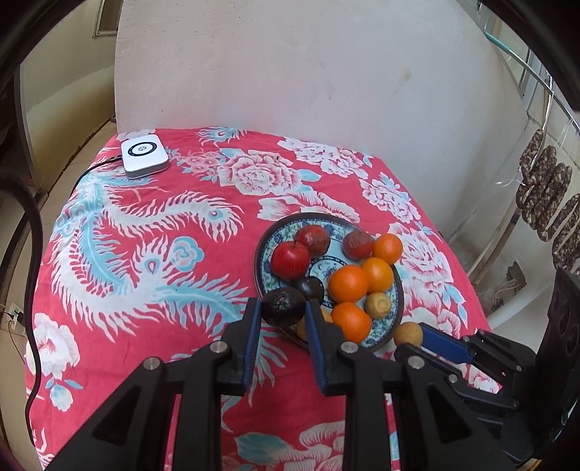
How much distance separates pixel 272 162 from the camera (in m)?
0.308

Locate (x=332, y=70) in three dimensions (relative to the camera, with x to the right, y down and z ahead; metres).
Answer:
(0.089, -0.305, 0.282)

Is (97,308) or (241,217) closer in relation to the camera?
(97,308)

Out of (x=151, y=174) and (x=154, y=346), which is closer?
(x=154, y=346)

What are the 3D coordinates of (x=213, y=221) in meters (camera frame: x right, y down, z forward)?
(-0.065, -0.025, 0.207)

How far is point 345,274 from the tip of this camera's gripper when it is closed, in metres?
0.064

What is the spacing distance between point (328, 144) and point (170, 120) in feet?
0.994

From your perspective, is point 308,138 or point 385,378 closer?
point 385,378

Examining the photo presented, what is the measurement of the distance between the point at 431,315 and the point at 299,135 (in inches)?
14.47

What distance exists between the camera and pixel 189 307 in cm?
15.2

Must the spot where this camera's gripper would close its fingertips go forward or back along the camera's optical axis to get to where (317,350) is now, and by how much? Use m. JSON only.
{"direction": "back", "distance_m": 0.050}

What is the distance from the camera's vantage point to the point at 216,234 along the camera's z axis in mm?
200

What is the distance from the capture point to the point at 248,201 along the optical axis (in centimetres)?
24.0

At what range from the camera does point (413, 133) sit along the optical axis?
0.409 metres

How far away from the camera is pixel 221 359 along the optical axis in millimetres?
73

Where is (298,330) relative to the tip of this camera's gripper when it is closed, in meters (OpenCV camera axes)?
(0.012, 0.022, 0.013)

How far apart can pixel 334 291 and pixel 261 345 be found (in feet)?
0.227

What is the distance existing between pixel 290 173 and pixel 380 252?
6.67 inches

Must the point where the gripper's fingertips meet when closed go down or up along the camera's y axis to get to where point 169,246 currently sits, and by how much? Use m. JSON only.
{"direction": "up", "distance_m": 0.036}

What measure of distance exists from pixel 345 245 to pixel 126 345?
209 millimetres

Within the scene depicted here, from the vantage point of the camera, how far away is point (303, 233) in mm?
188

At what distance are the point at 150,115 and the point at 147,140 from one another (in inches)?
2.84

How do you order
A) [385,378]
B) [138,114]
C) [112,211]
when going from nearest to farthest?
[385,378] → [112,211] → [138,114]

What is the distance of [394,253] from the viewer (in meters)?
0.196

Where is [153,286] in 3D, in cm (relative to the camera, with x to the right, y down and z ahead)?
(-10.0, 3.0, 15.3)

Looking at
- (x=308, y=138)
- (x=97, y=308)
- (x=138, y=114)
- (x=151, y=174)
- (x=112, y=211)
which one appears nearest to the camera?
(x=97, y=308)

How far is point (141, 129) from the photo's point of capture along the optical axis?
28.4cm
